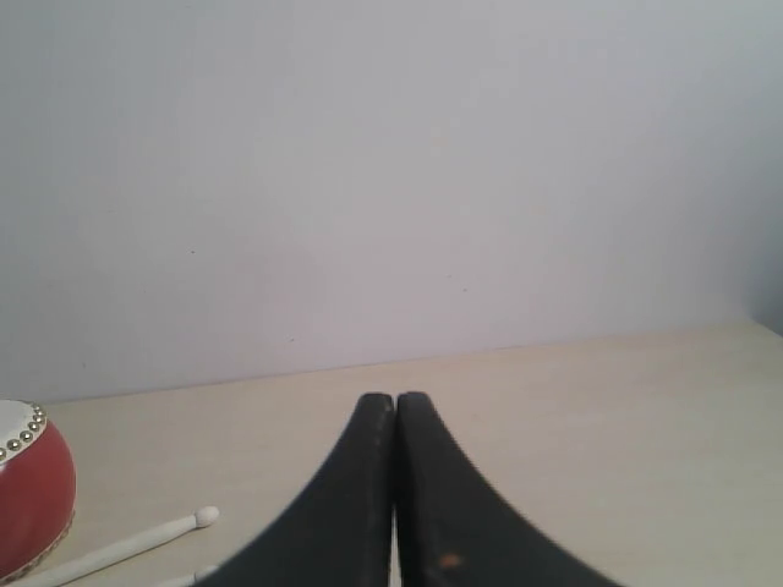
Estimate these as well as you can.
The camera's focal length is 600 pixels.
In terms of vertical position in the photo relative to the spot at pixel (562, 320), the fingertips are further down.
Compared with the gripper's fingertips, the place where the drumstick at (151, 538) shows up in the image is lower.
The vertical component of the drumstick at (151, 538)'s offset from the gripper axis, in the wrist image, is 27.3 centimeters down.
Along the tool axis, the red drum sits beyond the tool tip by 26.8 centimeters.
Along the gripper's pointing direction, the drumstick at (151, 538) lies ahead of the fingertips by 25.9 centimeters.
